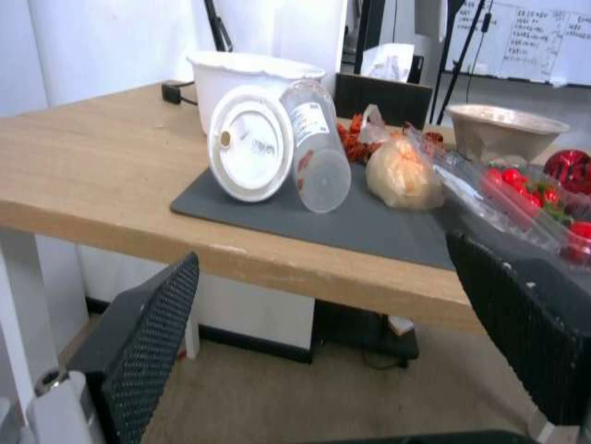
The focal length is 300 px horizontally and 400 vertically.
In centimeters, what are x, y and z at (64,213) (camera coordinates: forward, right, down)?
(25.6, -20.0, -1.0)

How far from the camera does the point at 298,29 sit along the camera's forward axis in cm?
73.5

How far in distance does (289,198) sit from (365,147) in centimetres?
18.3

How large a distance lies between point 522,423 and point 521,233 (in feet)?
3.596

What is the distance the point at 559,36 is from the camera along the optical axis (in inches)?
85.15

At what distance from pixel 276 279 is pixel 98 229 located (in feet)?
0.513

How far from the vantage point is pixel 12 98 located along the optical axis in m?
0.794

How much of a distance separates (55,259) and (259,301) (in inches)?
27.02

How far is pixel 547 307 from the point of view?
71 millimetres

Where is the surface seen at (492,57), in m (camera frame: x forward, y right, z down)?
(2.249, 1.492, -0.971)

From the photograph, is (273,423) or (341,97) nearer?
(341,97)

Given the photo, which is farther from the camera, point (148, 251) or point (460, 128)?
point (460, 128)

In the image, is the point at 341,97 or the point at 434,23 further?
the point at 434,23

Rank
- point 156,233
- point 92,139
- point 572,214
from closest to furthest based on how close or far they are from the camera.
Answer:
point 156,233, point 572,214, point 92,139

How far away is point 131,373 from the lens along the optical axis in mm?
74

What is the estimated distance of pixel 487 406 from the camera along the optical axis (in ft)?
3.509

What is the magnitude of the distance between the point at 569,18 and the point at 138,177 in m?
2.975

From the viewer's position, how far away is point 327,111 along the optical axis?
34.8 cm

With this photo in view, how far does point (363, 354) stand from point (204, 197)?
3.369 ft

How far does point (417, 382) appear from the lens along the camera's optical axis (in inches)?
43.76

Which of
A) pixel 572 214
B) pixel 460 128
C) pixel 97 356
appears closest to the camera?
pixel 97 356

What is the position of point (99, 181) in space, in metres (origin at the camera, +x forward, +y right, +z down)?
(0.313, -0.207, -0.037)

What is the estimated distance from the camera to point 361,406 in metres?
1.012
